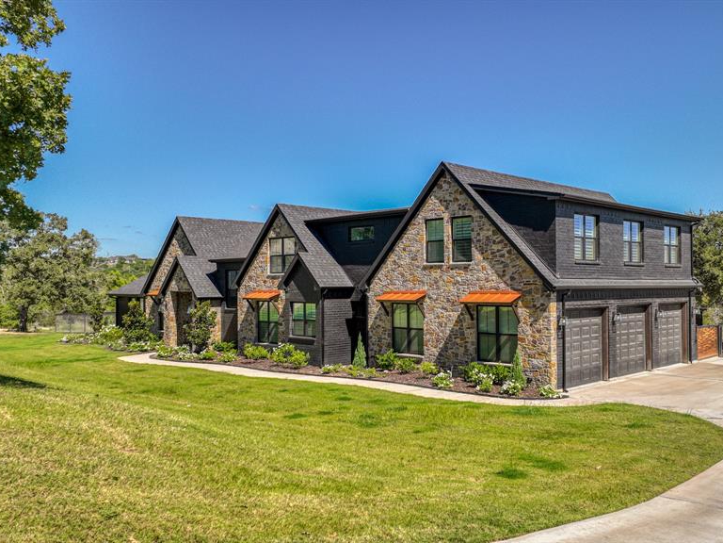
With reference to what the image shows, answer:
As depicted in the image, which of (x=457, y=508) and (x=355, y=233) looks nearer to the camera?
(x=457, y=508)

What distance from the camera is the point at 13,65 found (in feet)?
42.2

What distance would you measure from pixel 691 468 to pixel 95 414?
11275 millimetres

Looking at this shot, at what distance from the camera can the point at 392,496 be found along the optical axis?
8699 millimetres

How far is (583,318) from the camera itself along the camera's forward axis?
1931 centimetres

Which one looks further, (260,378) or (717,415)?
(260,378)

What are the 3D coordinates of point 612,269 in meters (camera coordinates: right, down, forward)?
(9.27, -0.09, 20.57)

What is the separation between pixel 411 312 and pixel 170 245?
62.6ft

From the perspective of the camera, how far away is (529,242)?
63.1ft

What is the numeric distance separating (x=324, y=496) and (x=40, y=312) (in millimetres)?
48371

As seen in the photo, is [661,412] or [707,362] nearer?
[661,412]

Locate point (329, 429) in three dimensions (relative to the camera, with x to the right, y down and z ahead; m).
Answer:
(-0.75, 3.73, 13.59)

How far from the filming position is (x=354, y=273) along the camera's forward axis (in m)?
26.0

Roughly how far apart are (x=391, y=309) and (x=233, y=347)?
10655 mm

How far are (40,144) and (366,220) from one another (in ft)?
47.1

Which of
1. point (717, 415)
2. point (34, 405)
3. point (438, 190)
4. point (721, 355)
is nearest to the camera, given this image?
point (34, 405)

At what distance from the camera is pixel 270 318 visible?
28.4 meters

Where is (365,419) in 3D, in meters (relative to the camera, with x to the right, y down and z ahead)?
(0.12, 3.78, 14.67)

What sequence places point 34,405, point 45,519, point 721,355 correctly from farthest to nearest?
1. point 721,355
2. point 34,405
3. point 45,519

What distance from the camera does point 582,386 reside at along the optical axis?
18852 millimetres

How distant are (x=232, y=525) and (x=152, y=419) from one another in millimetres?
5141

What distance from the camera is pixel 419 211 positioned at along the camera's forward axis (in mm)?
22180

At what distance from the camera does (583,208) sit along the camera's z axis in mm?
19598
